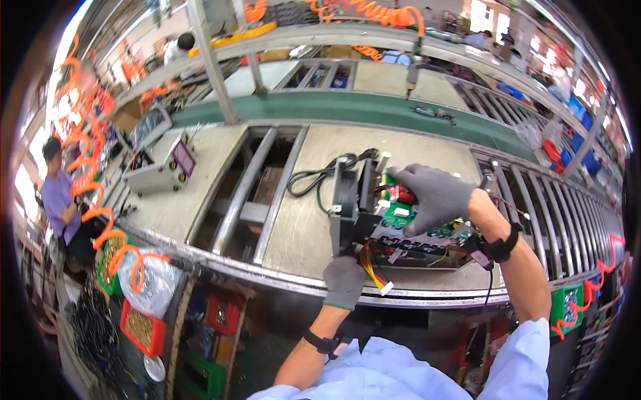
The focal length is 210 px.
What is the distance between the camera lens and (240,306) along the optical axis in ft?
2.504

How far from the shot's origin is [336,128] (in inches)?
31.62

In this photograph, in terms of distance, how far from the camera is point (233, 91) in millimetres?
1155

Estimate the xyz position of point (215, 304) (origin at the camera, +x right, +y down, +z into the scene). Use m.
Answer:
(-0.490, 0.444, 0.728)

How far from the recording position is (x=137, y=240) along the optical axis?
542 mm

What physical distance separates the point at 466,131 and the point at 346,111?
60.2 cm

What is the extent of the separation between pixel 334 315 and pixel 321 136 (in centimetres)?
63.9

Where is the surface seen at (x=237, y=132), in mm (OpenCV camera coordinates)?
(-416, -337, 857)

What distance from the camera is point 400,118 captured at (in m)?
0.830

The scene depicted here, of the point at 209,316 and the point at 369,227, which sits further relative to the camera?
the point at 209,316

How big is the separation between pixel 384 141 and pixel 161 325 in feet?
3.188

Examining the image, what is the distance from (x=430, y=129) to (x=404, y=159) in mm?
287

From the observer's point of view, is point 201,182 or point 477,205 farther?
point 201,182

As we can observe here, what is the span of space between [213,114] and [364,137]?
3.106ft

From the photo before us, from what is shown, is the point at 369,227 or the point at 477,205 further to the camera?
the point at 369,227

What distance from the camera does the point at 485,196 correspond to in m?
0.231

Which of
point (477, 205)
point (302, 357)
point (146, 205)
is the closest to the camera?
point (477, 205)

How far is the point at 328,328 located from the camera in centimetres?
35.0

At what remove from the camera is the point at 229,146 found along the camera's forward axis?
2.634 ft

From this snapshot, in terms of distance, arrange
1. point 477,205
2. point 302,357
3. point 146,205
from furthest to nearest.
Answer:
point 146,205, point 302,357, point 477,205

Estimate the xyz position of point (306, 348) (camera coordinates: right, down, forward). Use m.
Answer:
(-0.038, 0.284, 0.331)

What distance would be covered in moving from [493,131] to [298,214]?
43.28 inches

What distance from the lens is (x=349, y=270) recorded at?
391mm
